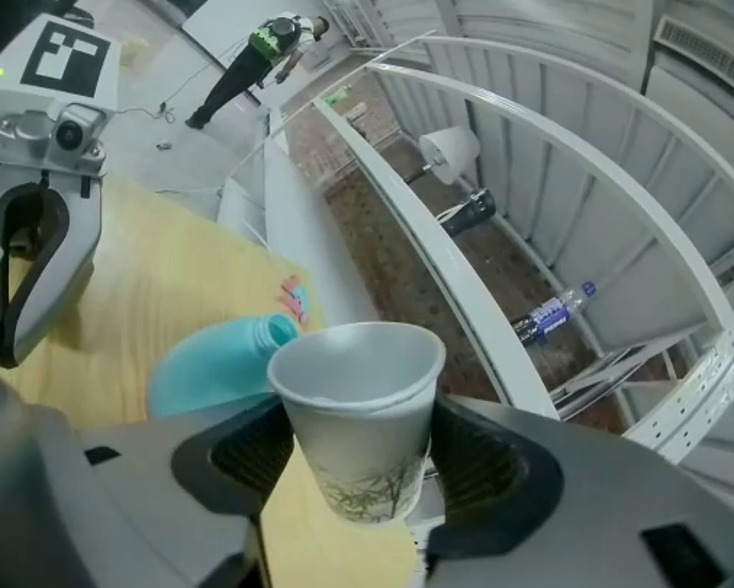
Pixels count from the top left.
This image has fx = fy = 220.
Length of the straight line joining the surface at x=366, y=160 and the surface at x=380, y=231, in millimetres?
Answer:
Roughly 745 mm.
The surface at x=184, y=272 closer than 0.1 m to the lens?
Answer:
nope
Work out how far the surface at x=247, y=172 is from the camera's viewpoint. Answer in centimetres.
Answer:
That's 203.4 cm.
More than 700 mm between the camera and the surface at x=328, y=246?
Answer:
yep
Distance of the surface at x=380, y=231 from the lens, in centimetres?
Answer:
Maybe 134.0 cm.
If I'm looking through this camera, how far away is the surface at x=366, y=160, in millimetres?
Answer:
Close to 600 mm.
